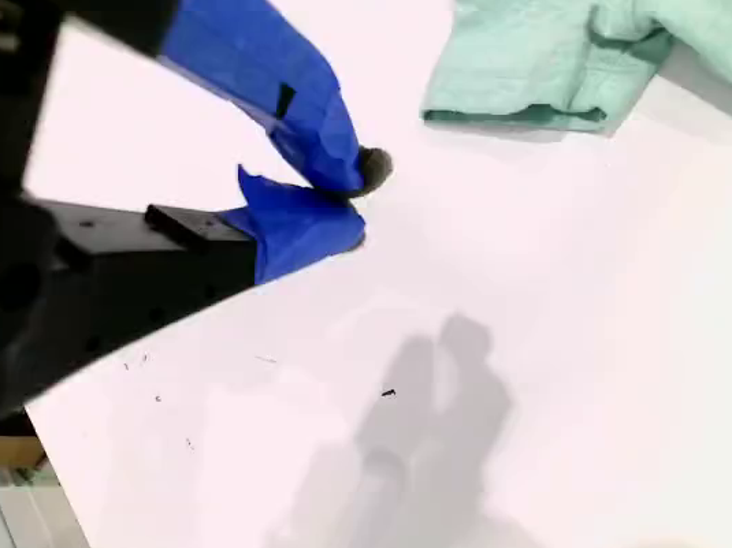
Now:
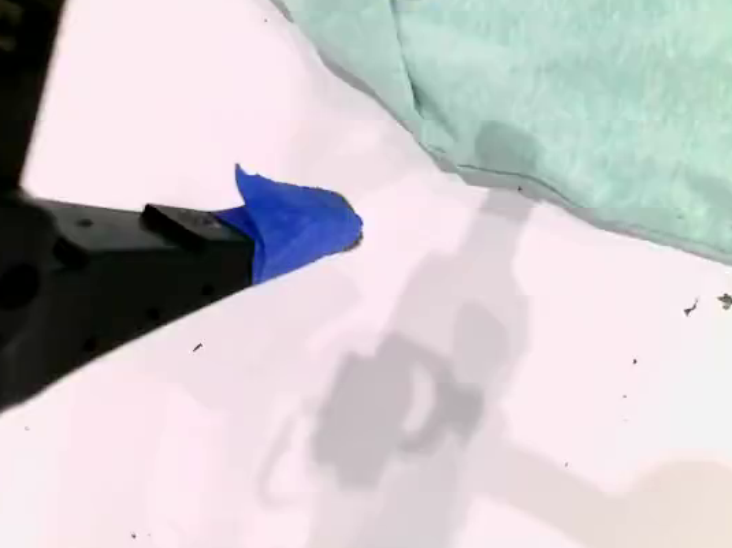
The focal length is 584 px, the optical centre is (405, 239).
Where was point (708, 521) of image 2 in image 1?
out of view
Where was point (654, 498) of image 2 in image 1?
out of view
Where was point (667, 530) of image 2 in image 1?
out of view
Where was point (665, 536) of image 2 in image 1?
out of view
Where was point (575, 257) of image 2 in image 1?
out of view
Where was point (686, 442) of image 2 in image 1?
out of view
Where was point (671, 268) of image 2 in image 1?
out of view
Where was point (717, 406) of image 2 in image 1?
out of view
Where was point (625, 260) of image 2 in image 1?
out of view
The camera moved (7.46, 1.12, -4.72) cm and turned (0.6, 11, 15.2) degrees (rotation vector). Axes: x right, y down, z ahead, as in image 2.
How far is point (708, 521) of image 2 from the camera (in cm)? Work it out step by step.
Same point in image 1: out of view, so can't triangulate
Depth ~ 14.1 cm
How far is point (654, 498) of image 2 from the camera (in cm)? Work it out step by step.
Same point in image 1: out of view, so can't triangulate
Depth ~ 14.6 cm
